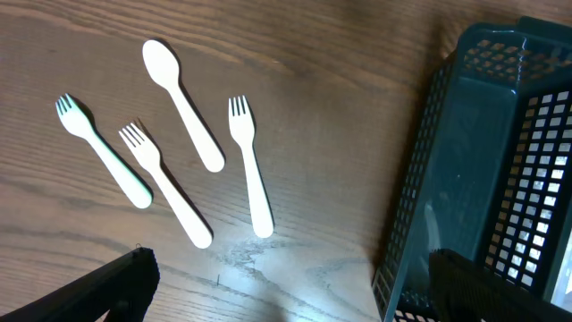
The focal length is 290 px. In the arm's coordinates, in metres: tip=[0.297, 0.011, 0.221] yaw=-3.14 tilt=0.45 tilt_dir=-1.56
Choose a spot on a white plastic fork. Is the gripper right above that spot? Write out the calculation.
White plastic fork: at (144, 148)
Going straight down, the gripper lands at: (288, 191)
Offset right in the image ≈ -0.163 m
Offset up in the image ≈ 0.045 m
Image right, in the arm's axes = (cos(yaw), sin(yaw)) = (cos(-3.14), sin(-3.14)) = (-1.000, -0.002)
Image up, in the arm's axes = (-sin(yaw), cos(yaw)) = (0.002, -1.000)
Move = offset right × image right + offset up × image up = -0.163 × (-1.000, -0.002) + 0.045 × (0.002, -1.000) = (0.163, -0.045) m
New position = tip + move = (0.297, 0.011) + (0.163, -0.045) = (0.460, -0.034) m
Distance to move = √(0.163² + (-0.045)²) = 0.169 m
Lined up (within 0.02 m)? 0.169 ≥ 0.02, so no
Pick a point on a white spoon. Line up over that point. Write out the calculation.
White spoon: at (162, 63)
Going straight down, the gripper lands at: (288, 191)
Offset right in the image ≈ -0.141 m
Offset up in the image ≈ 0.139 m
Image right, in the arm's axes = (cos(yaw), sin(yaw)) = (cos(-3.14), sin(-3.14)) = (-1.000, -0.002)
Image up, in the arm's axes = (-sin(yaw), cos(yaw)) = (0.002, -1.000)
Move = offset right × image right + offset up × image up = -0.141 × (-1.000, -0.002) + 0.139 × (0.002, -1.000) = (0.141, -0.139) m
New position = tip + move = (0.297, 0.011) + (0.141, -0.139) = (0.438, -0.128) m
Distance to move = √(0.141² + (-0.139)²) = 0.198 m
Lined up already (within 0.02 m)? 0.198 ≥ 0.02, so no
